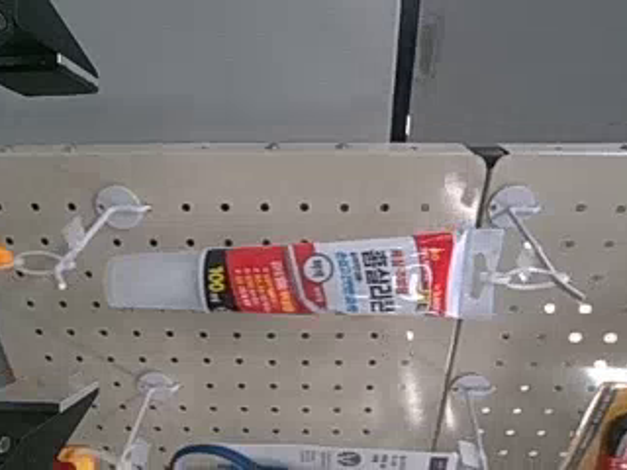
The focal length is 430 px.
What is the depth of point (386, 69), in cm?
29.4
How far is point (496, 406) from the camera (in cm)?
39.0
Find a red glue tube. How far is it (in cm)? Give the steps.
Position in the image: (404, 275)
Endpoints: (106, 273), (482, 273)
Span in the image = 482 - 106 = 376 px
True span ~ 20.1 cm
Depth = focal length * true span / span in the image = 430 * 20.1 / 376 = 23.0 cm
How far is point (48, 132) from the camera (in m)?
0.320
